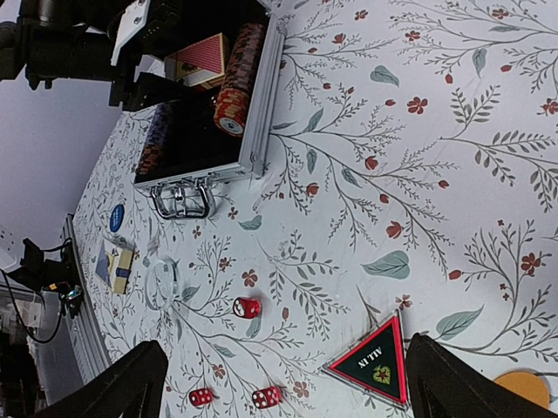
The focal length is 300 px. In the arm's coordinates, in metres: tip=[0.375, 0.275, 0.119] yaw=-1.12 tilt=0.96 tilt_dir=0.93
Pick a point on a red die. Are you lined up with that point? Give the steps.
Red die: at (266, 398)
Where the gripper would land, going straight down: (376, 335)
Error right in the picture ≈ -0.084 m
Error up in the picture ≈ -0.049 m
Picture right, in the arm's axes = (cos(yaw), sin(yaw)) = (cos(-1.12), sin(-1.12)) = (0.436, -0.900)
Picture up, in the arm's axes = (-sin(yaw), cos(yaw)) = (0.900, 0.436)
Move = error right * picture right + error up * picture up = -0.084 * (0.436, -0.900) + (-0.049) * (0.900, 0.436) = (-0.081, 0.054) m
New position = tip + move = (0.375, 0.275) + (-0.081, 0.054) = (0.294, 0.329) m
Length of the move = sqrt((-0.081)^2 + 0.054^2) = 0.097 m
Lined up (within 0.02 m)? 0.097 >= 0.02, so no
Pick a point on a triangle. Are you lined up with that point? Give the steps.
Triangle: at (372, 367)
Where the gripper would land, going straight down: (376, 335)
Error right in the picture ≈ -0.003 m
Error up in the picture ≈ -0.023 m
Picture right, in the arm's axes = (cos(yaw), sin(yaw)) = (cos(-1.12), sin(-1.12)) = (0.436, -0.900)
Picture up, in the arm's axes = (-sin(yaw), cos(yaw)) = (0.900, 0.436)
Move = error right * picture right + error up * picture up = -0.003 * (0.436, -0.900) + (-0.023) * (0.900, 0.436) = (-0.022, -0.007) m
New position = tip + move = (0.375, 0.275) + (-0.022, -0.007) = (0.353, 0.268) m
Length of the move = sqrt((-0.022)^2 + (-0.007)^2) = 0.023 m
Lined up (within 0.02 m)? 0.023 >= 0.02, so no
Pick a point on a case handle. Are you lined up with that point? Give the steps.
Case handle: at (180, 211)
Where the gripper would land, going straight down: (376, 335)
Error right in the picture ≈ -0.202 m
Error up in the picture ≈ 0.131 m
Picture right, in the arm's axes = (cos(yaw), sin(yaw)) = (cos(-1.12), sin(-1.12)) = (0.436, -0.900)
Picture up, in the arm's axes = (-sin(yaw), cos(yaw)) = (0.900, 0.436)
Move = error right * picture right + error up * picture up = -0.202 * (0.436, -0.900) + 0.131 * (0.900, 0.436) = (0.030, 0.239) m
New position = tip + move = (0.375, 0.275) + (0.030, 0.239) = (0.405, 0.514) m
Length of the move = sqrt(0.030^2 + 0.239^2) = 0.241 m
Lined up (within 0.02 m)? 0.241 >= 0.02, so no
